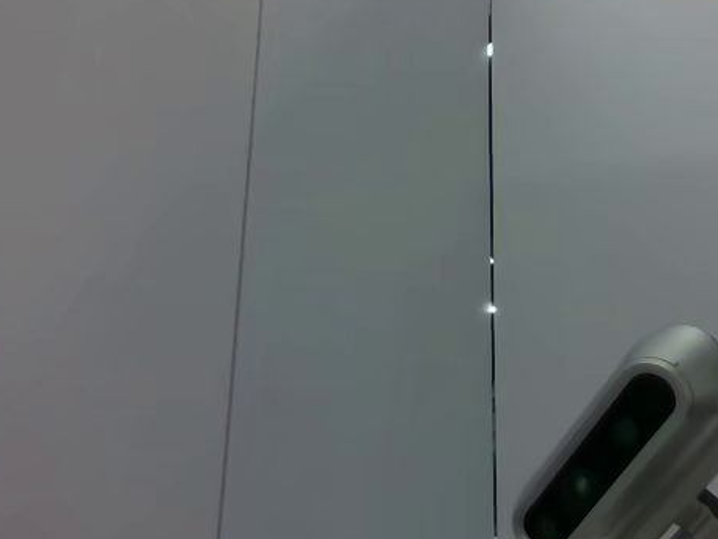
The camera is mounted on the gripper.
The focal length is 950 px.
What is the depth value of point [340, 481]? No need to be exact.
70 centimetres
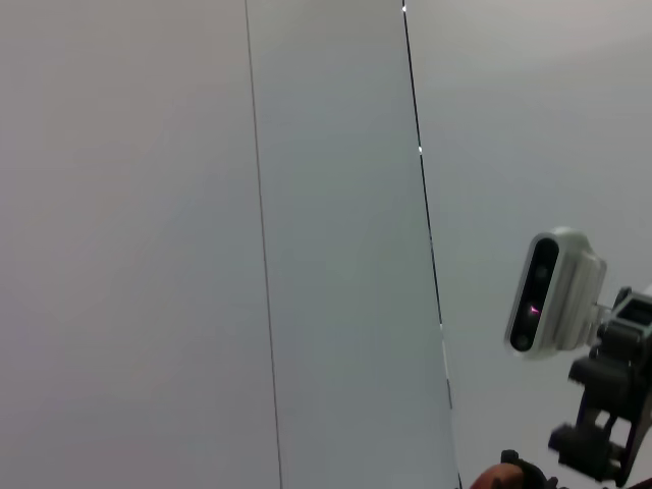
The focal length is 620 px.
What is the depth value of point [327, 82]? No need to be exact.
80 centimetres
